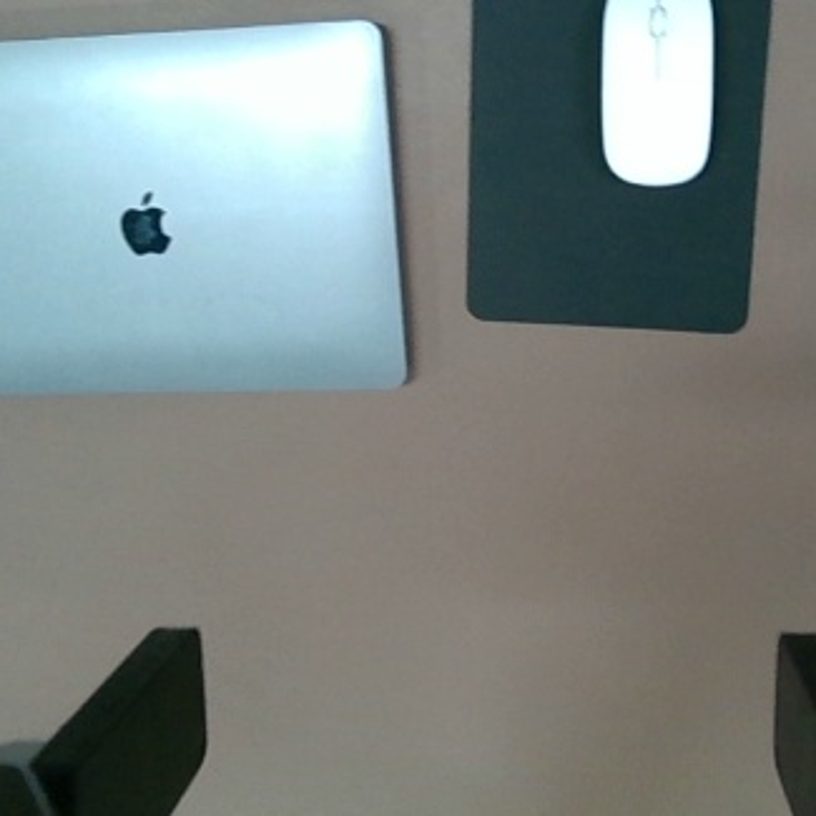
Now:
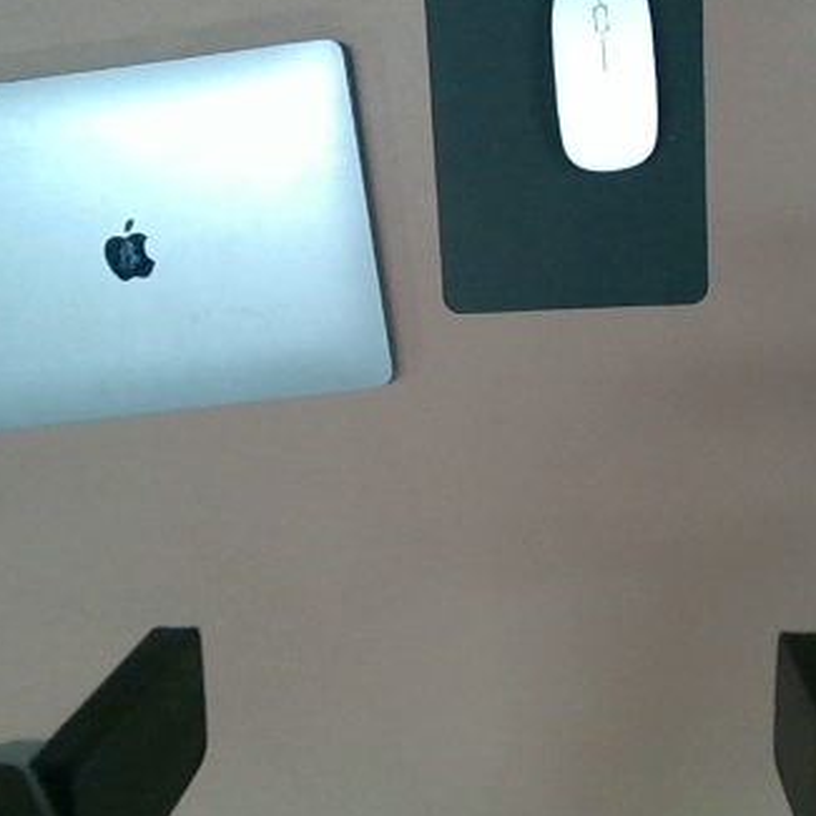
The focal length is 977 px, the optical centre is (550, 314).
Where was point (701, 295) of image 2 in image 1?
[740, 324]
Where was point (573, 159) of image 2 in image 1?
[615, 170]
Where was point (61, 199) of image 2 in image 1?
[80, 165]
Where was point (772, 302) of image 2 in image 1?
[815, 340]
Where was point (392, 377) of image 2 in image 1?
[407, 379]
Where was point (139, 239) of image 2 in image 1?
[156, 214]
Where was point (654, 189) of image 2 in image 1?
[698, 209]
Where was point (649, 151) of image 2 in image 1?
[697, 169]
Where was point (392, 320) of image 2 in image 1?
[411, 320]
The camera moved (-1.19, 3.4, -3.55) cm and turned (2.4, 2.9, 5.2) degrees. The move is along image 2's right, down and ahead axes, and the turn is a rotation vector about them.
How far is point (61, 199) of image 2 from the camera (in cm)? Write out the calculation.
Match in image 1: (80, 165)
Lens distortion: small
With the camera's turn undone = (80, 165) rotated by (-2.4, -2.9, -5.2) degrees = (10, 250)
Shift in x = 10 - 61 = -51 px
Pixels from centre = 10 - 550 = -540 px
Depth = (focal length × move right - pixels from centre × move ahead) / shift = (977 × (-1.19) - (-540) × (-3.55)) / (-51) = (-1162.63 - 1917) / (-51) = -3079.63 / (-51) = 60.4 cm
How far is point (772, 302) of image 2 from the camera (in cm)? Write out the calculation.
Match in image 1: (815, 340)
Lens distortion: small
With the camera's turn undone = (815, 340) rotated by (-2.4, -2.9, -5.2) degrees = (766, 359)
Shift in y = 359 - 302 = 57 px
Pixels from centre = 359 - 314 = 45 px
Depth = (focal length × move down - pixels from centre × move ahead) / shift = (977 × 3.4 - 45 × (-3.55)) / 57 = (3321.8 - (-159.75)) / 57 = 3481.55 / 57 = 61.1 cm
